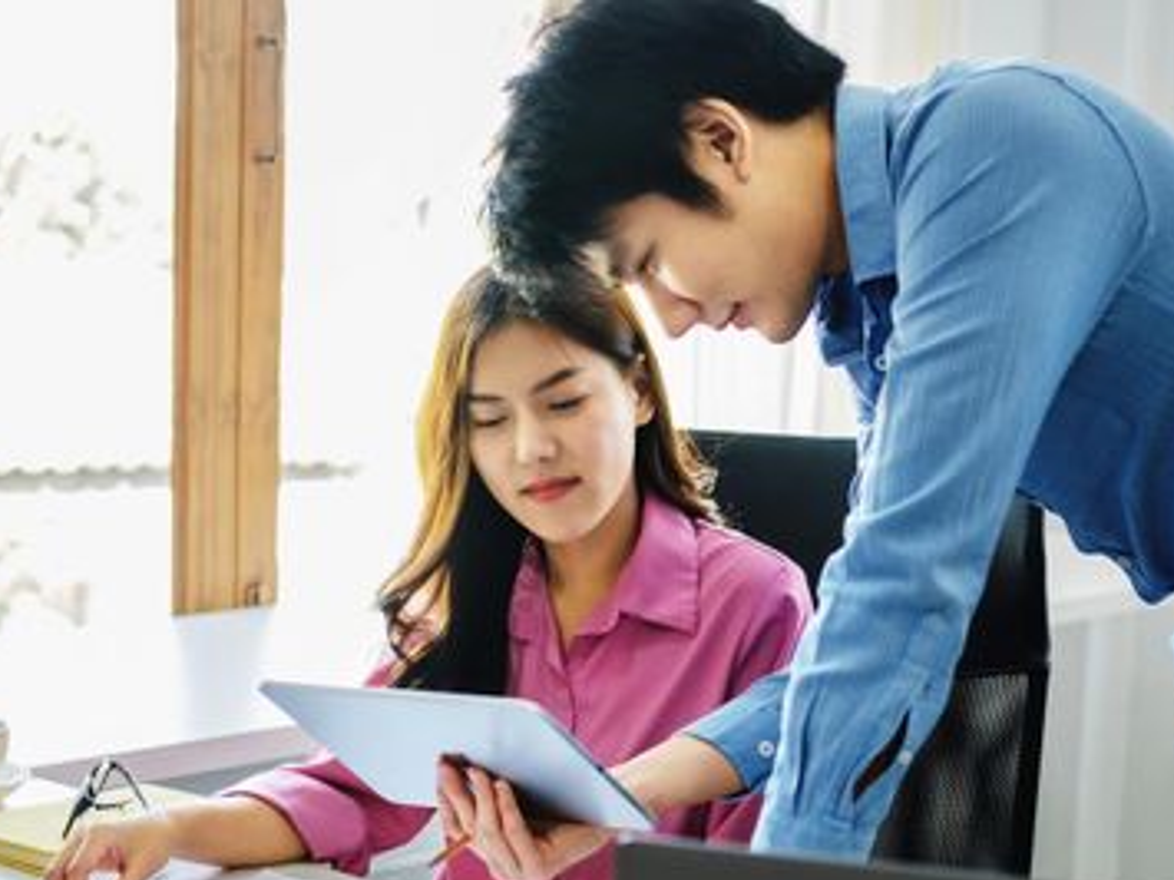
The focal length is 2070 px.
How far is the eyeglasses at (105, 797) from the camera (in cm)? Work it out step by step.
Edge pixels: (61, 832), (149, 802)
Actual size ≈ 7.5 cm
Size in the image = √((149 − 61)² + (832 − 802)²) = 93 px
Depth = focal length × actual size / size in the image = 2070 × 7.5 / 93 = 166.9 cm
